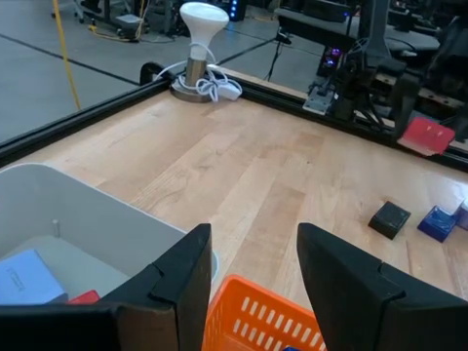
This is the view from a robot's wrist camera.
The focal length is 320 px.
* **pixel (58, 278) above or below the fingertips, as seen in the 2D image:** below
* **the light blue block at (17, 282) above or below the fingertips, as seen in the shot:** below
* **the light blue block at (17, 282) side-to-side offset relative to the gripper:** left 166 millimeters
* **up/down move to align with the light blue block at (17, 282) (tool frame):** down 98 millimeters
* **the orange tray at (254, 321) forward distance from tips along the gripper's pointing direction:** 95 millimeters
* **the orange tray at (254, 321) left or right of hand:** right
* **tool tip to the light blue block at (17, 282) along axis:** 98 millimeters
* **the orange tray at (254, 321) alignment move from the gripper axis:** right 14 millimeters, down 131 millimeters
